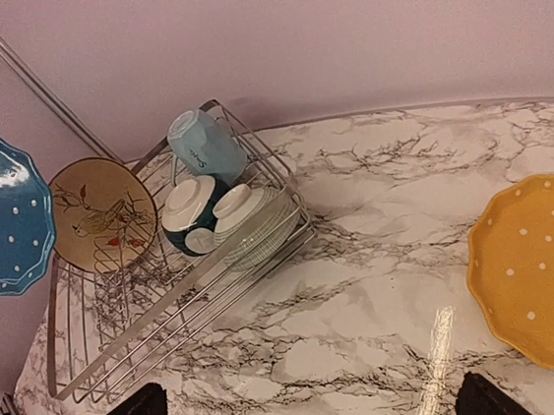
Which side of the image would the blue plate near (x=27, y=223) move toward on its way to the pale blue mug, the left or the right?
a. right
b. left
a
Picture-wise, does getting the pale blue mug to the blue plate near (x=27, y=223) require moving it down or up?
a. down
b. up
a
